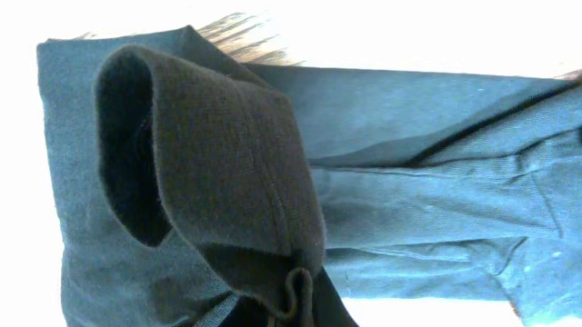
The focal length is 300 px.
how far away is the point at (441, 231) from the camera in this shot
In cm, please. 14.7 cm.
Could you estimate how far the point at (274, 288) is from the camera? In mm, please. 70 mm.
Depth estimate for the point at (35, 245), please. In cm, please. 16.3 cm.
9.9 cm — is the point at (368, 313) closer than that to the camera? No.
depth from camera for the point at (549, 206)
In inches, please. 5.4 in.
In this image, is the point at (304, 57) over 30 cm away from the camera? No.
